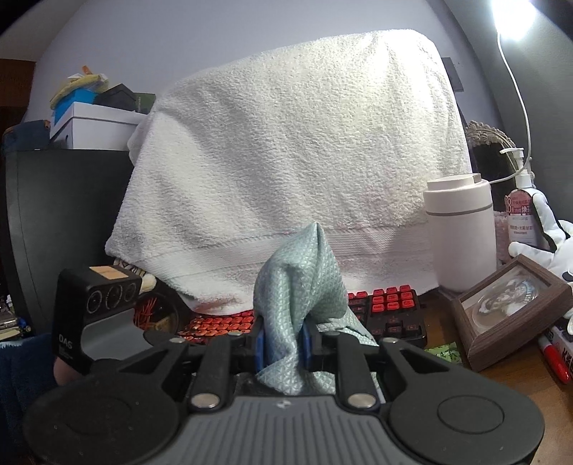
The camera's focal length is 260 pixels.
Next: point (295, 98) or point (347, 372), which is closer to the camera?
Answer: Point (347, 372).
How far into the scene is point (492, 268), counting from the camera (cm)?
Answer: About 25.9cm.
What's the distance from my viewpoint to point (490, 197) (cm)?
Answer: About 23.9cm.
